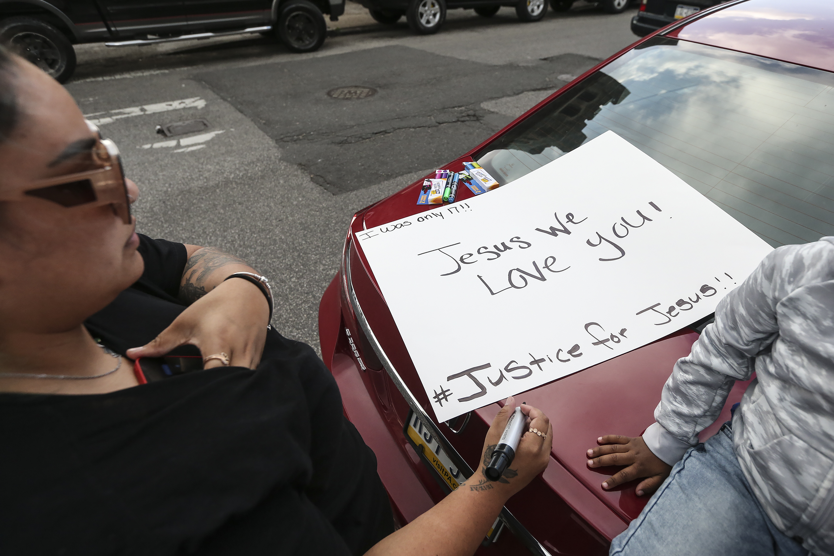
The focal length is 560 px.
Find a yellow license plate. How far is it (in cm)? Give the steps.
Position in the image: (433, 452)
Edge pixels: (408, 417), (458, 485)
Size in pixels = √((458 - 408)² + (485 - 417)²) = 84 px
Physical size ≈ 15.5 cm
Distance = focal length × physical size / size in pixels = 560 × 15.5 / 84 = 103.3 cm
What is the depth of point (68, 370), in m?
0.65
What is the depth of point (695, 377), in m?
0.86
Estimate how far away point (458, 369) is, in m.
0.96
